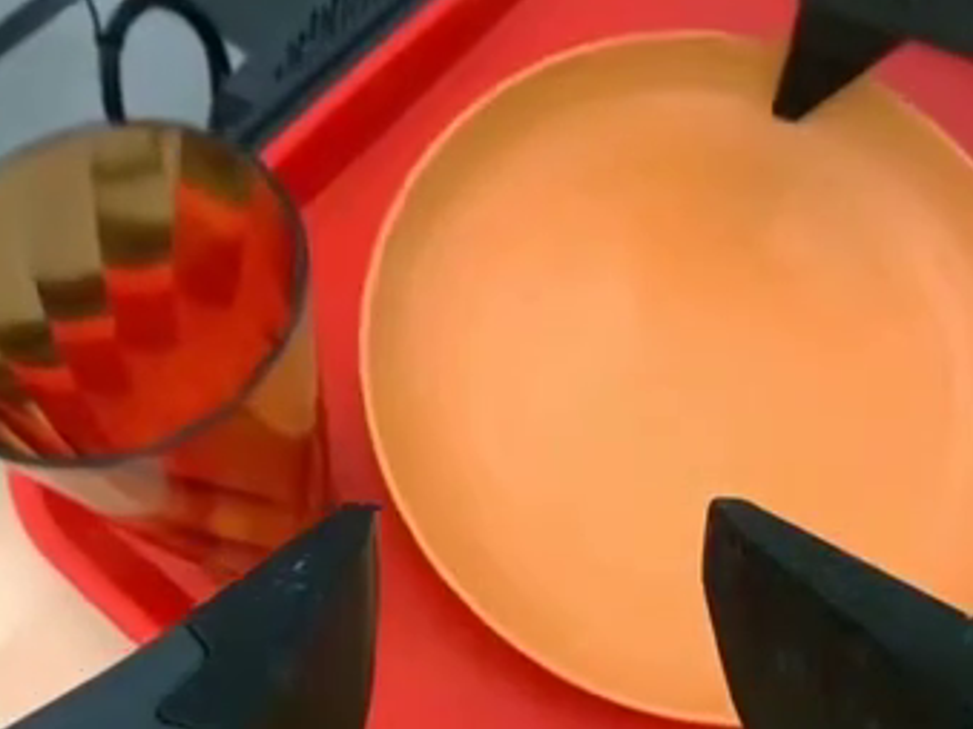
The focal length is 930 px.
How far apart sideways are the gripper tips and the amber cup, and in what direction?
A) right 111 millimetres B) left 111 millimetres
B

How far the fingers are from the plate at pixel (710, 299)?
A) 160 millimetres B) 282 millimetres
B

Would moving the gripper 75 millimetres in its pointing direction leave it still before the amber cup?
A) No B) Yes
B

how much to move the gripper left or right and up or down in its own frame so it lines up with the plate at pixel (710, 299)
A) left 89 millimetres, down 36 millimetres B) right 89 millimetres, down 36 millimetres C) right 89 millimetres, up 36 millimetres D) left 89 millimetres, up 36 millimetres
B

